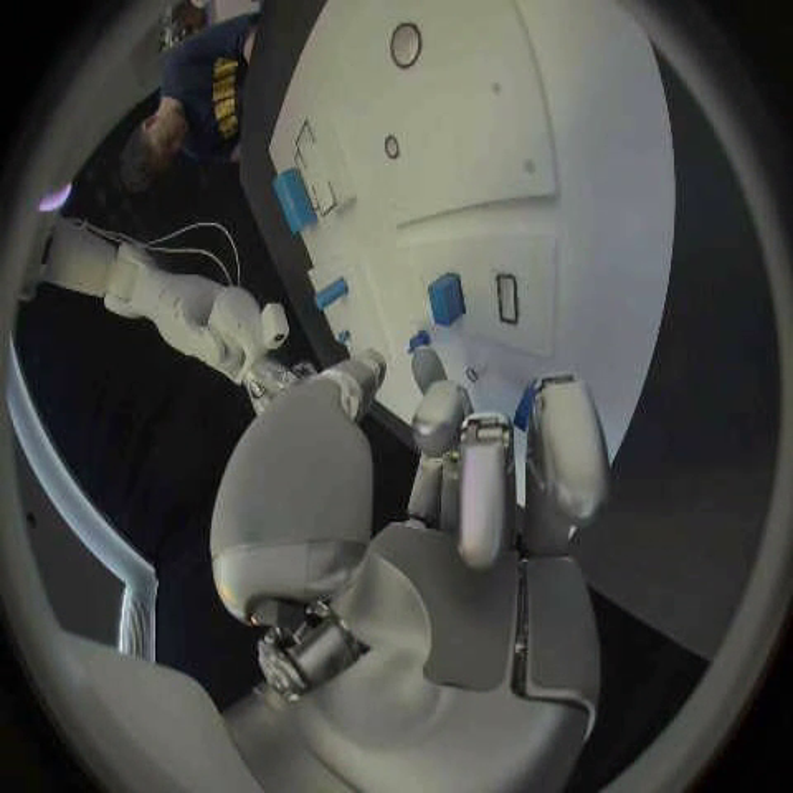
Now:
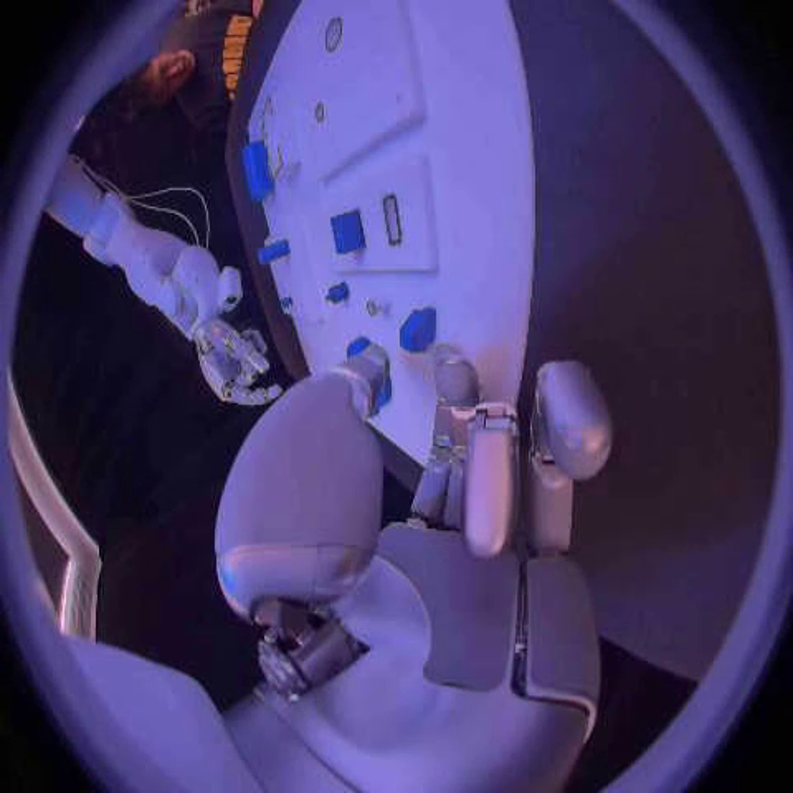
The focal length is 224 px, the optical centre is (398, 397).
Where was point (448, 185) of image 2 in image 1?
[578, 279]
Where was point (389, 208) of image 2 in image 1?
[504, 287]
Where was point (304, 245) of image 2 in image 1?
[369, 288]
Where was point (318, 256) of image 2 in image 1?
[389, 303]
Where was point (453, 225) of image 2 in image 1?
[578, 319]
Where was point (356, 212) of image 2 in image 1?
[455, 277]
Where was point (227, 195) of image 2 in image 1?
[251, 223]
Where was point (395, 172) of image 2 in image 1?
[515, 249]
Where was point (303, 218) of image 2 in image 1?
[365, 260]
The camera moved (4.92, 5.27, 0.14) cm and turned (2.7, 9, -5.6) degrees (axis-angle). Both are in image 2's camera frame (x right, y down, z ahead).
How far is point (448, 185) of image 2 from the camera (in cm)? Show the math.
In image 1: (578, 279)
Lens distortion: too large to triangulate
Estimated depth ≈ 9.2 cm
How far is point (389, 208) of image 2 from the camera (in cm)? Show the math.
In image 1: (504, 287)
Lens distortion: too large to triangulate
Estimated depth ≈ 11.6 cm
